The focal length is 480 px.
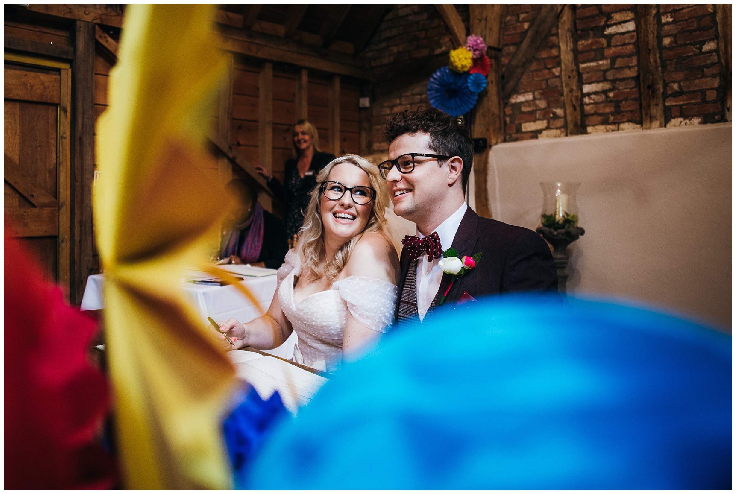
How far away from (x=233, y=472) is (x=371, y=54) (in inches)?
273

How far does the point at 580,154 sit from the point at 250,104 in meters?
3.69

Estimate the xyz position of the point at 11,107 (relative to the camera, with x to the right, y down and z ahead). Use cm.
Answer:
(-315, -123, 423)

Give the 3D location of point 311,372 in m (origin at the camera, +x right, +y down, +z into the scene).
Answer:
(-0.14, 0.31, 1.19)

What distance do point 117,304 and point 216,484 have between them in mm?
108

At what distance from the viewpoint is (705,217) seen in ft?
11.8

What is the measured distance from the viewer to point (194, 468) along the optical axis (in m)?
0.24

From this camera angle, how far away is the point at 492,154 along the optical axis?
4715mm

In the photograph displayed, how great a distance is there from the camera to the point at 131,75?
208 millimetres

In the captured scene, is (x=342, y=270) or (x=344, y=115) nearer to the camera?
(x=342, y=270)

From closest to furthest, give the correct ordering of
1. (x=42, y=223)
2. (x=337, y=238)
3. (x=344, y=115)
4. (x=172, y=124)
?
(x=172, y=124) → (x=337, y=238) → (x=42, y=223) → (x=344, y=115)

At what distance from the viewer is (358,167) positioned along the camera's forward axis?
1726 millimetres

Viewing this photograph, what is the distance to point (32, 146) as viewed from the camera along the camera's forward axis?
4.37m

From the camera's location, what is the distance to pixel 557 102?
14.9 feet

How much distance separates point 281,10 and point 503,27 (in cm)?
273

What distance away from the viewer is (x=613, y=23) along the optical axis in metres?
4.21

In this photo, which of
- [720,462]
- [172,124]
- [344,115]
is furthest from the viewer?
[344,115]

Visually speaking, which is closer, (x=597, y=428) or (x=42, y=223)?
(x=597, y=428)

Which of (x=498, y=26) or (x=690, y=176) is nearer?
(x=690, y=176)

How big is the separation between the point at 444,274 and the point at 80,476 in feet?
4.35

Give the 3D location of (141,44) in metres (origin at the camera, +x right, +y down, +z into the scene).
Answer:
(-0.10, -0.09, 0.21)

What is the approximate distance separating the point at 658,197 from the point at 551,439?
4.21 meters

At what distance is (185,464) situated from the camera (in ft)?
0.77
